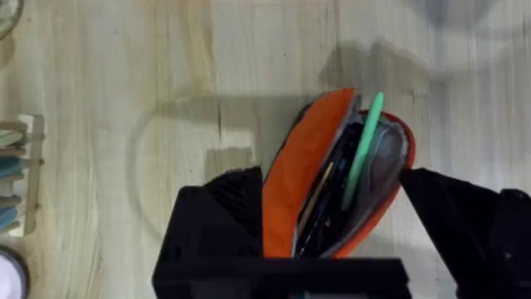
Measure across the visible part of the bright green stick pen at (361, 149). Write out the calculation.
Real span ≈ 11.3 cm
Opposite edges: (342, 209), (381, 92)
Span in the image = √((381 − 342)² + (209 − 92)²) = 123 px
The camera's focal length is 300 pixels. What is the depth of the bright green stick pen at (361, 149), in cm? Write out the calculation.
Depth = focal length × real span ÷ span in the image = 300 × 11.3 ÷ 123 = 27.6 cm
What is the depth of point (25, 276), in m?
0.326
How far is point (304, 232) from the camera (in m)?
0.279
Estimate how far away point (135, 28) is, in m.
0.319
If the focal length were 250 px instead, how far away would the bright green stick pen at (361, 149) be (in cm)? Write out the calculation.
Depth = focal length × real span ÷ span in the image = 250 × 11.3 ÷ 123 = 23.0 cm
